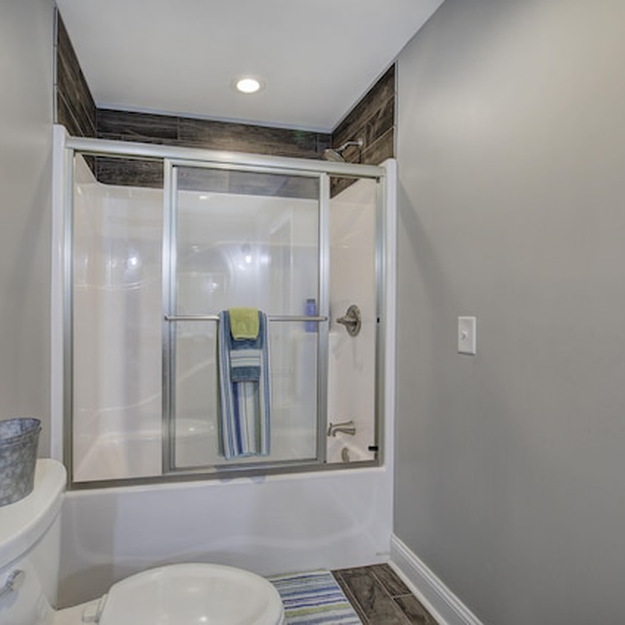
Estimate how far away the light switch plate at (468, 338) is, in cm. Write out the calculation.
Opposite edges: (467, 315), (467, 354)
Real span ≈ 13.5 cm
Span in the image = 354 − 315 = 39 px
Focal length ≈ 390 px
Depth = focal length × real span / span in the image = 390 × 13.5 / 39 = 135.0 cm
